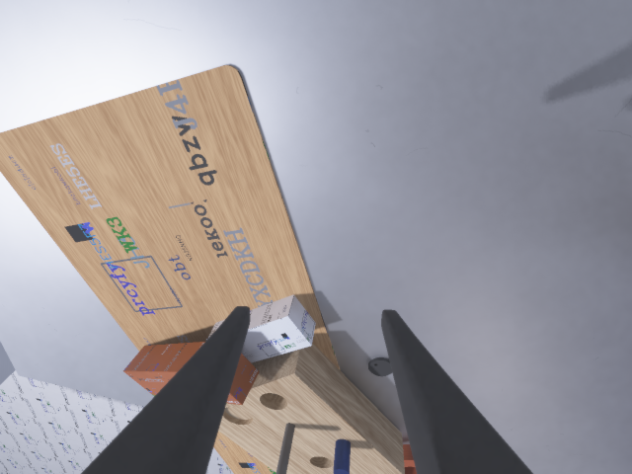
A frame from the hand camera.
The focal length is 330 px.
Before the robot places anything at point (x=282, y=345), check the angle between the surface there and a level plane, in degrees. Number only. 0
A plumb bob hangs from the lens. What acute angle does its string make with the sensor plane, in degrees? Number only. 56
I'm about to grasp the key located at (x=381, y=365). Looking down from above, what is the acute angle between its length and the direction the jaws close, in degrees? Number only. 40
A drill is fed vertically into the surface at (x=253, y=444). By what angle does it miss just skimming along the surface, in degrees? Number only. 90
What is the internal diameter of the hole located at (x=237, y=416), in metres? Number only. 0.03
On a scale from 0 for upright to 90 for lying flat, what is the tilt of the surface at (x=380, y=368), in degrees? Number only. 89
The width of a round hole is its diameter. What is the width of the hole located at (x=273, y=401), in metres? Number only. 0.03
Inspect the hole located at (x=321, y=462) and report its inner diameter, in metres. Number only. 0.03
